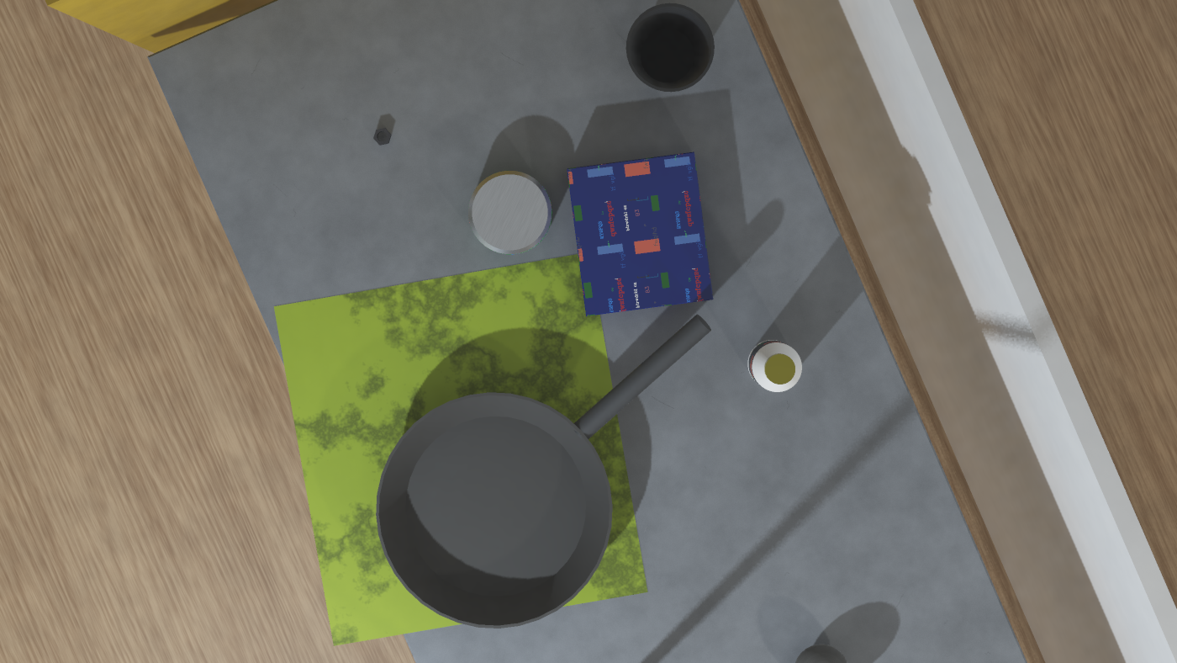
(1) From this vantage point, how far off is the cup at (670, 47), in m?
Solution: 2.53 metres
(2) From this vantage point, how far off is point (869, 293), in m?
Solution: 3.39 metres
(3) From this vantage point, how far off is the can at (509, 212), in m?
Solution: 2.51 metres
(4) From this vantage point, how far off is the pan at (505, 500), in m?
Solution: 2.55 metres
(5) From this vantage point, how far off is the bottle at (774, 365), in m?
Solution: 2.43 metres
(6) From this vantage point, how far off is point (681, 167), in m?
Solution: 2.51 metres
